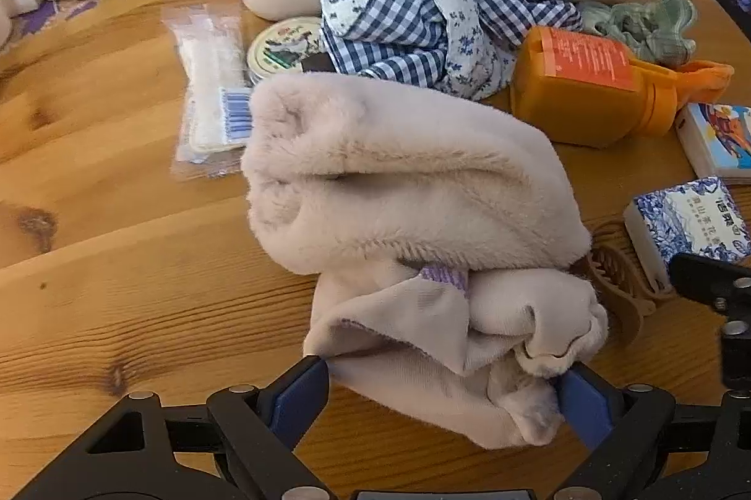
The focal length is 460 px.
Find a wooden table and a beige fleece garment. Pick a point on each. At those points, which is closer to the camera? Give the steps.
Wooden table: pixel (91, 282), depth ≈ 18.0 cm
Beige fleece garment: pixel (418, 214), depth ≈ 12.8 cm
Comparison: 12.8 < 18.0
Closer: beige fleece garment
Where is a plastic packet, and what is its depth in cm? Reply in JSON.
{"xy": [212, 91], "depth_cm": 20.4}
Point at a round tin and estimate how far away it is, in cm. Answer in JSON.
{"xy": [286, 47], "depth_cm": 21.7}
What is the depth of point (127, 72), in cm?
22.9
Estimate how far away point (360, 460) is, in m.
0.167
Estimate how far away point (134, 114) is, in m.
0.218
